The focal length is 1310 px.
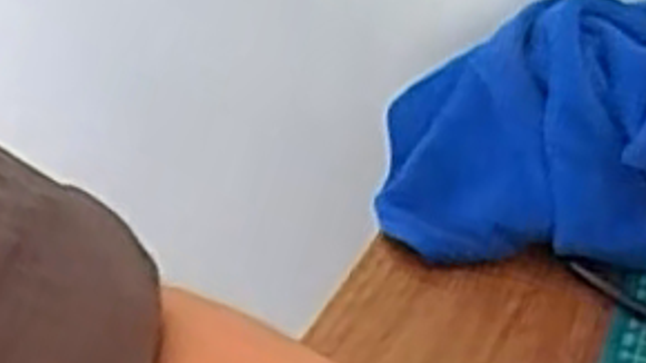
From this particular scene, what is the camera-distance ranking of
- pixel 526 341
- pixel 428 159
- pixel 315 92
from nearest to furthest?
1. pixel 526 341
2. pixel 428 159
3. pixel 315 92

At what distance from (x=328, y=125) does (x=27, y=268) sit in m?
0.389

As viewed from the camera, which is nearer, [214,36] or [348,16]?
[348,16]

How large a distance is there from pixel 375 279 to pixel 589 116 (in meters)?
0.116

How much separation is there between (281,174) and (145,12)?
120 mm

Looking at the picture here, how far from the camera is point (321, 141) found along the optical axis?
0.739m

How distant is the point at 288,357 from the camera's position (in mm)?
407

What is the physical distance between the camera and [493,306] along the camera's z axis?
0.546m

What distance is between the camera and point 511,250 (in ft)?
1.870

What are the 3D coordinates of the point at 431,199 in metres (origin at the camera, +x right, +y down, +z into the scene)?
(0.049, 0.008, 0.600)

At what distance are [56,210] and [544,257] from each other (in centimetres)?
25.7

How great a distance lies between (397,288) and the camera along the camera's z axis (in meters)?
0.561

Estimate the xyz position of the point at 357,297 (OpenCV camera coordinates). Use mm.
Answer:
(15, 48, 553)

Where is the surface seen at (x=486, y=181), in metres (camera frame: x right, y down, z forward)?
(0.073, 0.000, 0.582)

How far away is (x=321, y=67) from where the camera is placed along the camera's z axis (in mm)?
696

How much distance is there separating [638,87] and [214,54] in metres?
0.265

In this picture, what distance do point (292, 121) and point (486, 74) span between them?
17.5 cm

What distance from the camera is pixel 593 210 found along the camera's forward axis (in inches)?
21.79

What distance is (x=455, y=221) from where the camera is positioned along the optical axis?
583 mm

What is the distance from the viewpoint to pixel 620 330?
0.530m

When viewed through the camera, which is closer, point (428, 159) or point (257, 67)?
point (428, 159)

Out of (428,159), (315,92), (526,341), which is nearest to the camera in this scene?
(526,341)

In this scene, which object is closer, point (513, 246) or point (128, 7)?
point (513, 246)
